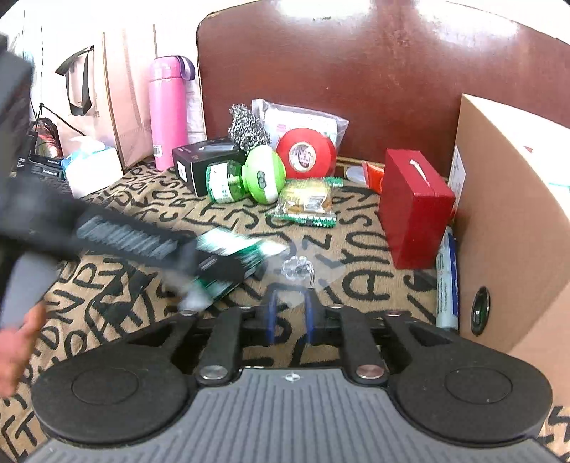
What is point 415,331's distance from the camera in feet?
0.253

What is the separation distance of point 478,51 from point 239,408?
13.73 inches

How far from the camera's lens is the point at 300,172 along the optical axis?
310 millimetres

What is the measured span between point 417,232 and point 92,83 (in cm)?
55.9

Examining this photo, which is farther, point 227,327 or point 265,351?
point 265,351

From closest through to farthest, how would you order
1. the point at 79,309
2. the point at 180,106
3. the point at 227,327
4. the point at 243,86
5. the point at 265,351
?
the point at 227,327 < the point at 265,351 < the point at 79,309 < the point at 243,86 < the point at 180,106

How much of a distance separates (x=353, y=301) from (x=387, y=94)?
0.779ft

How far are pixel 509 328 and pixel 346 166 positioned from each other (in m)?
0.292

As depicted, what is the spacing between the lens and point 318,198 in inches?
9.57

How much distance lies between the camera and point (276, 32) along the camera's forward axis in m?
0.272

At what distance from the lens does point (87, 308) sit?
16.4 centimetres

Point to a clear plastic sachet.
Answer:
[303,271]

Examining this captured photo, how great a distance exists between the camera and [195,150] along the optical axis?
31.9 centimetres

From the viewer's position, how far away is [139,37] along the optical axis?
0.312 m

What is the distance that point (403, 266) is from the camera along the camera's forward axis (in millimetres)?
192

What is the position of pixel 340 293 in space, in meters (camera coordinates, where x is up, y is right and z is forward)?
(-0.042, 0.033, 0.178)

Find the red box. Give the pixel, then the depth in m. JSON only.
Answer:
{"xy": [413, 210], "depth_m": 0.161}

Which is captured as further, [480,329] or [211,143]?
[211,143]

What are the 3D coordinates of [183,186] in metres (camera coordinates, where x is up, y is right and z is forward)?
(0.059, -0.144, 0.326)
